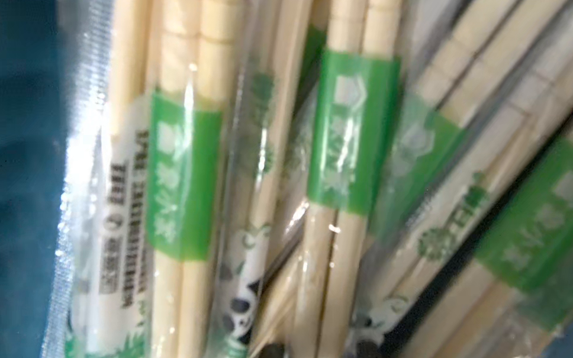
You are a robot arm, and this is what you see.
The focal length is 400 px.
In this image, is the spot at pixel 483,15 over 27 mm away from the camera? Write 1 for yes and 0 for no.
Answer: 1
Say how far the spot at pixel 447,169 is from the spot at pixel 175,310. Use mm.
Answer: 57 mm
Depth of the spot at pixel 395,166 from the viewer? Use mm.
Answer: 74 mm
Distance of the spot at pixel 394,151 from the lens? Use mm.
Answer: 73 mm
